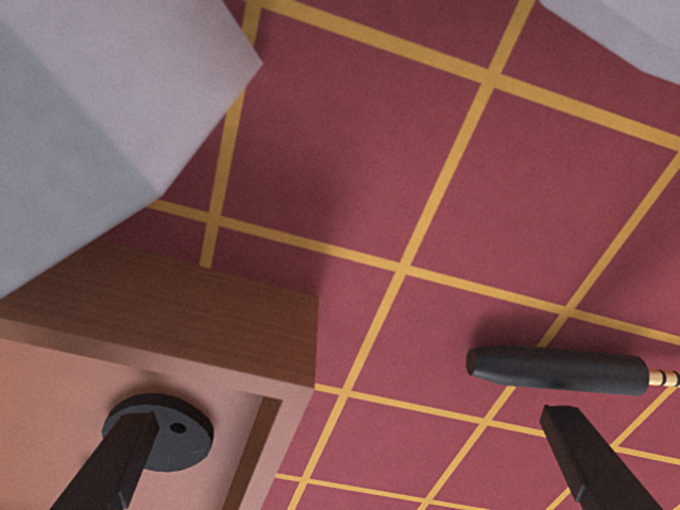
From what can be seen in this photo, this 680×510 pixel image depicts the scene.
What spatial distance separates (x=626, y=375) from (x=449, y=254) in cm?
4.9

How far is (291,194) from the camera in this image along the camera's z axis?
8.4cm

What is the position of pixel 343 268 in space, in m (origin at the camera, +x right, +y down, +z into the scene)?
(0.001, 0.003, 0.092)

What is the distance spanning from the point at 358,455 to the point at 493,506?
50mm

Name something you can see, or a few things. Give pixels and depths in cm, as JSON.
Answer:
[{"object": "tray", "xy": [159, 336], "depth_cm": 7.3}, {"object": "plug", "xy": [565, 370], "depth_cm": 9.7}, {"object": "key", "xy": [175, 432], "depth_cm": 10.9}]

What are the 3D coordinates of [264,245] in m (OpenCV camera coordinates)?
(-0.015, -0.002, 0.089)

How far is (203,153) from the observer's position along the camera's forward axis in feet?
0.260

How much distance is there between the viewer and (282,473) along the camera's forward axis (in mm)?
130

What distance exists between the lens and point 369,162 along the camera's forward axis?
0.264 ft

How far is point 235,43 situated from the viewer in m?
0.062

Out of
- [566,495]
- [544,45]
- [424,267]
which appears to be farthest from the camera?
[566,495]

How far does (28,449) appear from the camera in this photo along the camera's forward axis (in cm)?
11.8

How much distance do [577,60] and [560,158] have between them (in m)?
0.016

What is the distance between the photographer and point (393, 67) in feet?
0.237

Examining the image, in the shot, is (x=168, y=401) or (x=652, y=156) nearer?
(x=652, y=156)

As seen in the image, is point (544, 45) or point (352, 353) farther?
point (352, 353)

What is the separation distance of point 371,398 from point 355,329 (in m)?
0.023

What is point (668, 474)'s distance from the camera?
132mm
